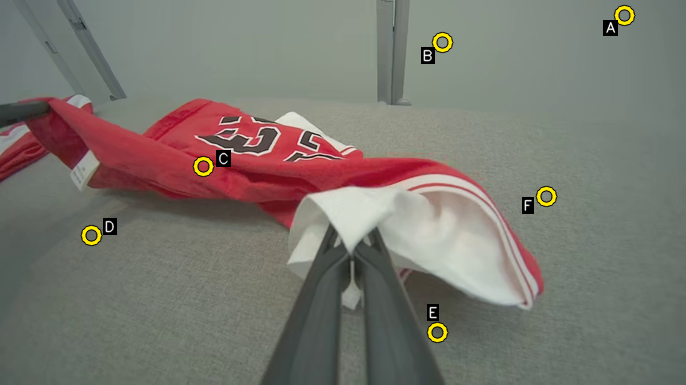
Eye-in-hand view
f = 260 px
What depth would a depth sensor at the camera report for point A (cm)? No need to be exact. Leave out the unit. 47
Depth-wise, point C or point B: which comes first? point C
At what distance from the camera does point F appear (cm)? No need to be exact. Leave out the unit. 22
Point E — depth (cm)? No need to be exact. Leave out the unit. 15
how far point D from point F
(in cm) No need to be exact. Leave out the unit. 40
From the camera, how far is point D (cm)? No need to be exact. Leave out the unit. 23
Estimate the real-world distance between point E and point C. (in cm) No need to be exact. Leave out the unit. 19
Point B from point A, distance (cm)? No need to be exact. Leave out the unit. 34
